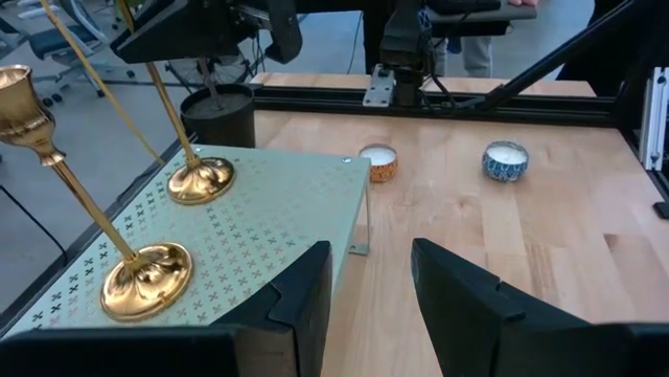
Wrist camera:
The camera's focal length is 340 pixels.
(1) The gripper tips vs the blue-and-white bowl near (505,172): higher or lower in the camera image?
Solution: lower
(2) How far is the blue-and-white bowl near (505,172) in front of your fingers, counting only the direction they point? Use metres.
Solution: around 0.363 metres
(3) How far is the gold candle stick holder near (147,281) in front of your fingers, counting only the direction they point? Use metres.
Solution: around 0.105 metres
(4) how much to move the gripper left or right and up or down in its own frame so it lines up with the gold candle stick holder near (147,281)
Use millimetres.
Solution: 145 millimetres to the left, 85 millimetres down
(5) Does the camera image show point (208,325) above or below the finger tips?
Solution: below
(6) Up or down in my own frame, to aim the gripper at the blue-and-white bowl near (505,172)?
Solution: down
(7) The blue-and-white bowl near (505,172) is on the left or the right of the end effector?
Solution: right
